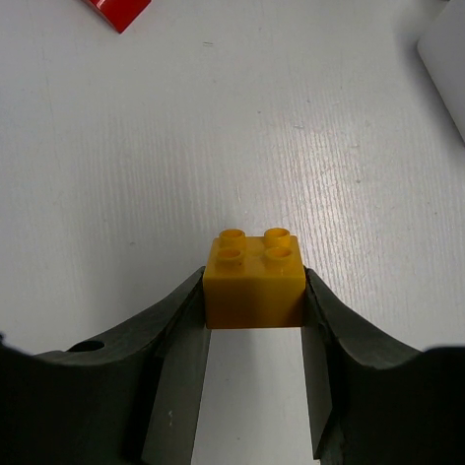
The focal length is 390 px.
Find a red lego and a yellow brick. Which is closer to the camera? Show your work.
Red lego: pixel (119, 7), depth ≈ 24.7 cm
Yellow brick: pixel (255, 282), depth ≈ 12.1 cm
Compare the depths: 12.1 < 24.7
Answer: yellow brick
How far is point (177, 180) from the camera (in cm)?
26.0
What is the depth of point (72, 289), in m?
0.256
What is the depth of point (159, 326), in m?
0.088
